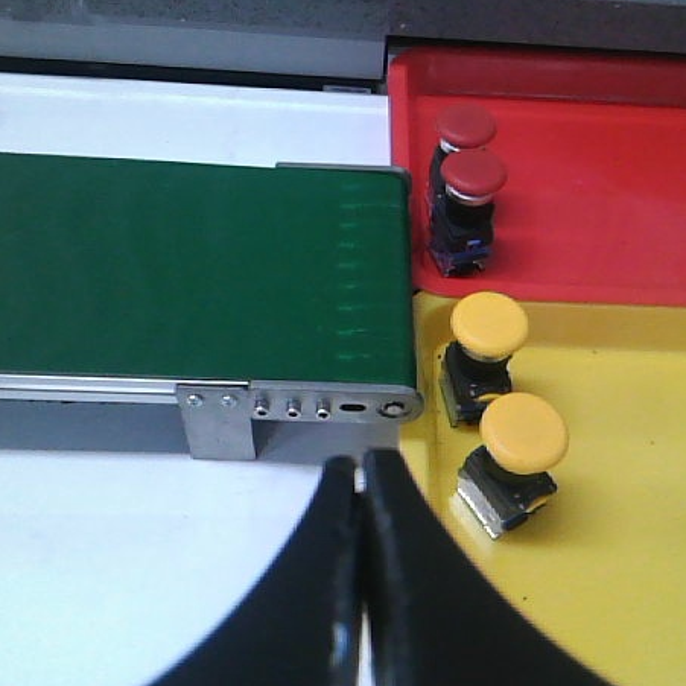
range to the yellow tray at (x=683, y=562) ... 363 mm
the red cap at (x=463, y=123) - width ... 35 mm
the green conveyor belt vs the red tray at (x=673, y=181) nearer ... the green conveyor belt
spatial distance the red cap at (x=463, y=123) to the yellow tray at (x=683, y=562) ... 265 mm
